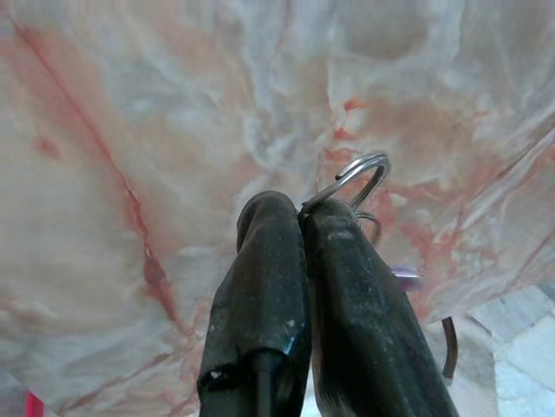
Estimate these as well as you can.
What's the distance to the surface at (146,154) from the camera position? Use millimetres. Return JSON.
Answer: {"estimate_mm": 211}
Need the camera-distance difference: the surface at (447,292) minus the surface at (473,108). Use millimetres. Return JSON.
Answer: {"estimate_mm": 259}
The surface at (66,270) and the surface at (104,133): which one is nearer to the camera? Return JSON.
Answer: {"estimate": "surface at (104,133)"}
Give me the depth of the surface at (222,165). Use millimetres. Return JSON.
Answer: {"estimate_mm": 237}
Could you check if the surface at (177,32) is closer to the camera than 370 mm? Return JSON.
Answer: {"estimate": true}
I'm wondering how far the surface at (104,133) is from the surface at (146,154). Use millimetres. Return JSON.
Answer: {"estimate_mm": 26}
